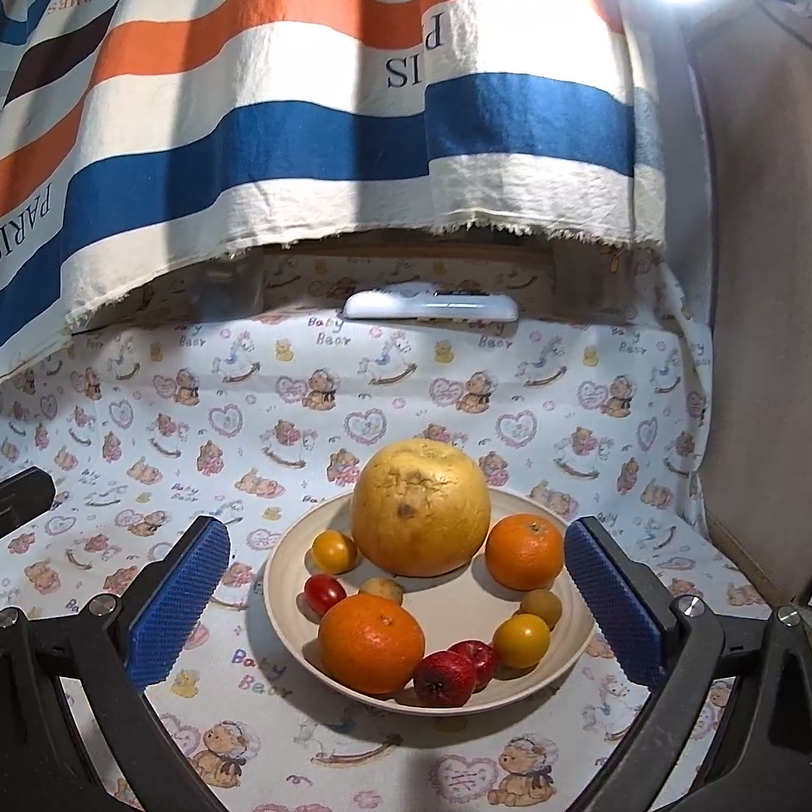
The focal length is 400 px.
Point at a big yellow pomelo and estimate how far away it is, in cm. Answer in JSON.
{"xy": [421, 508], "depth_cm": 20.6}
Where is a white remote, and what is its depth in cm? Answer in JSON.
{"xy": [406, 298], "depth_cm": 30.8}
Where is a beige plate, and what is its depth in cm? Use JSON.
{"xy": [457, 606], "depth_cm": 20.8}
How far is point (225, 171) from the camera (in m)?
0.232
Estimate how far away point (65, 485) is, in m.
0.305
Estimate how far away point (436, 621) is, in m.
0.198
